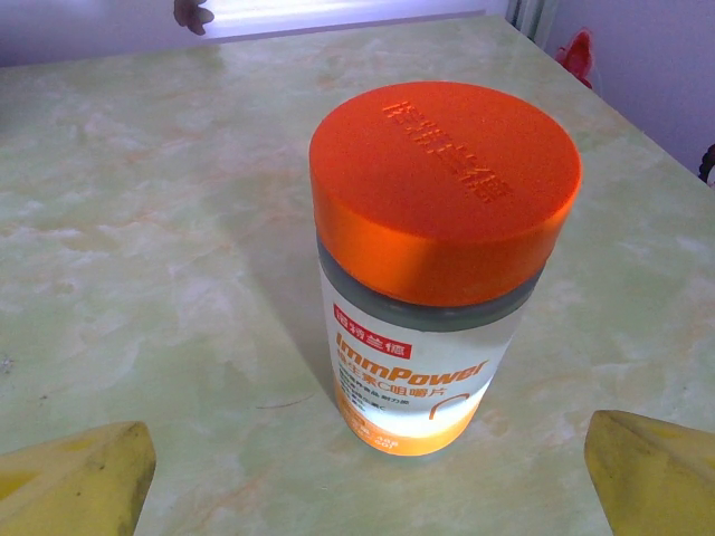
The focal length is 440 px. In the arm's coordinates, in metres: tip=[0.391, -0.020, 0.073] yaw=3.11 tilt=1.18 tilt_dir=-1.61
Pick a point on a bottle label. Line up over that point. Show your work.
Bottle label: pixel (410, 385)
Spot straight below the gripper: (370, 514)
Gap right in the image ≈ 0.011 m
Gap up in the image ≈ 0.014 m
Image right, in the arm's axes = (cos(yaw), sin(yaw)) = (cos(3.11), sin(3.11)) = (-1.000, 0.032)
Image up, in the arm's axes = (-sin(yaw), cos(yaw)) = (-0.032, -1.000)
Move = gap right · image right + gap up · image up = 0.011 · (-1.000, 0.032) + 0.014 · (-0.032, -1.000) = (-0.011, -0.014) m
Goal = tip + move = (0.391, -0.020) + (-0.011, -0.014) = (0.380, -0.034) m
Distance to move = √((-0.011)² + (-0.014)²) = 0.018 m
Lined up before the move (within 0.02 m)? 0.018 < 0.02, so yes
